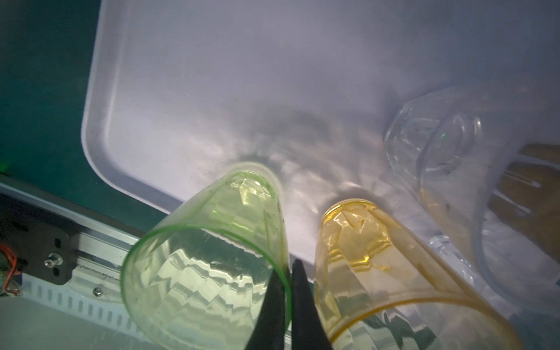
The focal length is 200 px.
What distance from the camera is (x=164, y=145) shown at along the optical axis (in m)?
0.15

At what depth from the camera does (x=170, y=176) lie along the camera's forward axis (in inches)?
6.40

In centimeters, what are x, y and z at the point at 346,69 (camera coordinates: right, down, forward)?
(4.4, -5.8, 13.2)

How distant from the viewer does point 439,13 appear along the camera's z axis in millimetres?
121

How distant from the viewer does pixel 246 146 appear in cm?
15.2

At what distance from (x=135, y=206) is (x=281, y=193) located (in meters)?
0.14

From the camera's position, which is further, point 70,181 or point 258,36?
point 70,181

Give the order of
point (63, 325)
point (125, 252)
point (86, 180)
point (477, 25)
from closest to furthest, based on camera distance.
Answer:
point (477, 25)
point (86, 180)
point (125, 252)
point (63, 325)

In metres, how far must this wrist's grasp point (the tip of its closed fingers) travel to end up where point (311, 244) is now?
0.09

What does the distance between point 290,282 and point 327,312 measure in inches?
1.01

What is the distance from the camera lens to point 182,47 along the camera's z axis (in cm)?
13.3

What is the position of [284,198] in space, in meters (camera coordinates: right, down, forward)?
(0.002, 0.029, 0.164)

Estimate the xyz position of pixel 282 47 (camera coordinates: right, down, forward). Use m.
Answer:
(0.000, -0.070, 0.130)

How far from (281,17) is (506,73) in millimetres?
152

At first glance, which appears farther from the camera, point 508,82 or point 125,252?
point 125,252

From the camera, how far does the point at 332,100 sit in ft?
0.46

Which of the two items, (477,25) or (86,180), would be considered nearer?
(477,25)

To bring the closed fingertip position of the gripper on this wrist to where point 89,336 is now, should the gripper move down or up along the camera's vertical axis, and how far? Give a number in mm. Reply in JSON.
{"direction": "down", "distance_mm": 143}

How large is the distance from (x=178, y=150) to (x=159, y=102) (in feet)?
0.12

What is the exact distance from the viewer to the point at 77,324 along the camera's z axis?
0.739 ft

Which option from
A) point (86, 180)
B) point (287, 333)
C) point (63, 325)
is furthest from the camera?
point (63, 325)

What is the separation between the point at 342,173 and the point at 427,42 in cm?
9.7

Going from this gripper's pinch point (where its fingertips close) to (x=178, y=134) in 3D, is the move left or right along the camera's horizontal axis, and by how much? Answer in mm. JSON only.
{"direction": "left", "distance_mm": 79}

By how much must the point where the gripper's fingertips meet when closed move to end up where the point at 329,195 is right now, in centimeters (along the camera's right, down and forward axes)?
(4.0, -2.4, 6.7)

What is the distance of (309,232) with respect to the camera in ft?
0.57

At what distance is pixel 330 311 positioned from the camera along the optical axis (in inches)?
3.44

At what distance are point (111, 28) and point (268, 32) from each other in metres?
0.10
